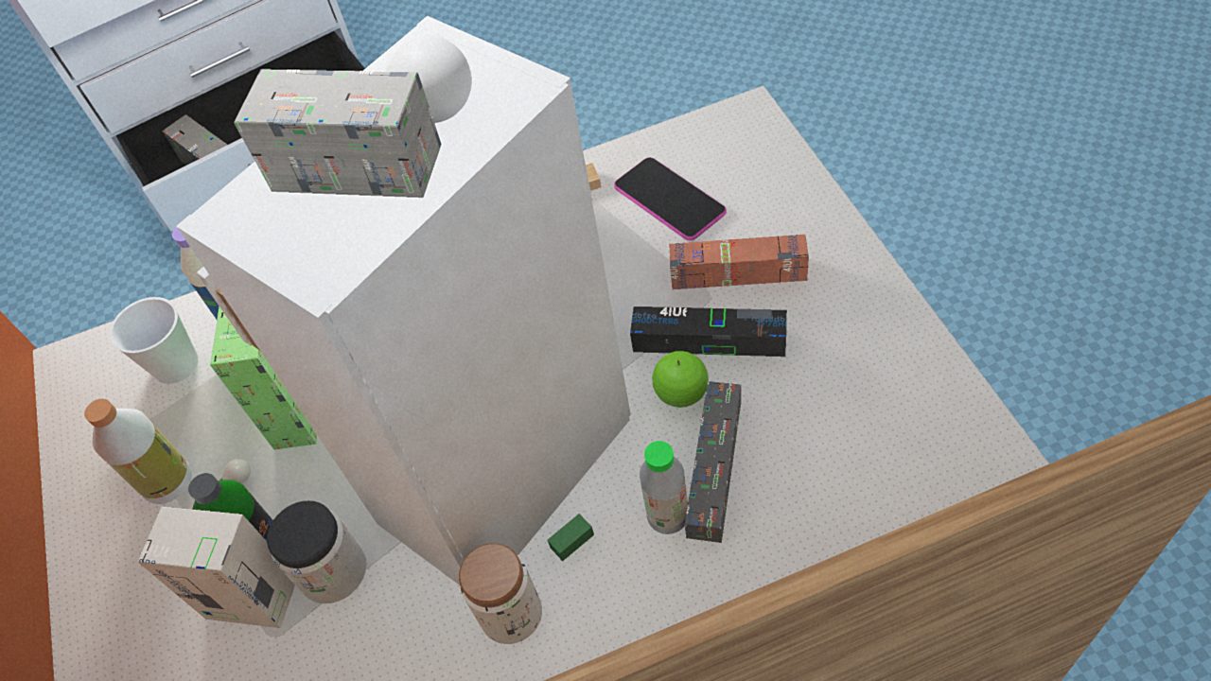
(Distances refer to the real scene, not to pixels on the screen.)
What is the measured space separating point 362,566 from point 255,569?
122 mm

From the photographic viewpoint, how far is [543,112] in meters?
0.823

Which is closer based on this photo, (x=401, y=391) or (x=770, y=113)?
(x=401, y=391)

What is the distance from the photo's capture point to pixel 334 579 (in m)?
1.122

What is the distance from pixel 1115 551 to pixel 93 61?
2.203 m

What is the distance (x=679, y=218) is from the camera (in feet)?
4.678

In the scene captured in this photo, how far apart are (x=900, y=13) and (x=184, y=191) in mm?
1896

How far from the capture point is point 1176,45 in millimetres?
2634

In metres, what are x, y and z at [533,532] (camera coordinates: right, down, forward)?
(-0.082, 0.216, 1.176)

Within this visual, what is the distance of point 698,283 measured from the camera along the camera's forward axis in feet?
4.438

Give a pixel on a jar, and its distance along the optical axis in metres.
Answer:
(316, 551), 1.081 metres

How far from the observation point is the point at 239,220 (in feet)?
2.582

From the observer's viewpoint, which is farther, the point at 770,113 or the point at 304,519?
the point at 770,113

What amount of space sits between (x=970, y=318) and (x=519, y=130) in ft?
5.446

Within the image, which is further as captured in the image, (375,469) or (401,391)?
(375,469)

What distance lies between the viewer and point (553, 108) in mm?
832

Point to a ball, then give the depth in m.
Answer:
(435, 72), 0.774 m

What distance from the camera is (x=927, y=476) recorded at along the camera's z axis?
3.845 feet

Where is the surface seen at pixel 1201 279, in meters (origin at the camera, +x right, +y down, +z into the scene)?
(1.270, -0.130, 2.222)
